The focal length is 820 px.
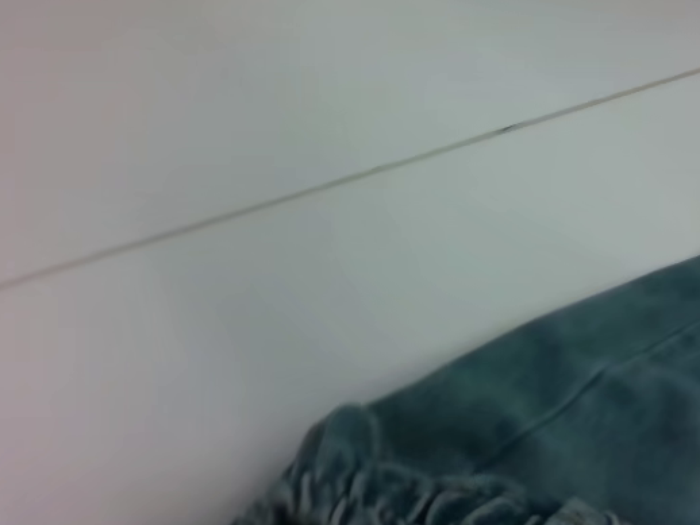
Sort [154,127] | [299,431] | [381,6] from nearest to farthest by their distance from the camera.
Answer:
[299,431]
[154,127]
[381,6]

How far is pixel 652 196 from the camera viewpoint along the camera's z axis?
0.536m

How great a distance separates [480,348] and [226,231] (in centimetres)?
14.5

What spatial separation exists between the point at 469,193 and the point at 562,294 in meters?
0.087

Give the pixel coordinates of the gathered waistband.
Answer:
(443, 524)

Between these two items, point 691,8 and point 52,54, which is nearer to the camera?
point 52,54

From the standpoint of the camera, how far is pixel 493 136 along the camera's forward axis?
55.0cm

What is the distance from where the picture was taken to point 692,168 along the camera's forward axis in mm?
569

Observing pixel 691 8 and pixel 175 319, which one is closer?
pixel 175 319

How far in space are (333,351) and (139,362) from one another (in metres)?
0.088

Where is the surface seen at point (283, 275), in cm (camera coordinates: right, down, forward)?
(-3.4, 0.7, 41.8)

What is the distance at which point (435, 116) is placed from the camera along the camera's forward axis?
1.813 ft

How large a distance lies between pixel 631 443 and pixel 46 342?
0.862ft

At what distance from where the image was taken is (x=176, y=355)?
0.371m

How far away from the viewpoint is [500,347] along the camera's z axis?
403mm

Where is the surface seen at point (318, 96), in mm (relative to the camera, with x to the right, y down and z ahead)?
(-21, -109, 540)

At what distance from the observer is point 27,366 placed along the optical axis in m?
0.353

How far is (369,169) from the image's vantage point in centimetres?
49.5
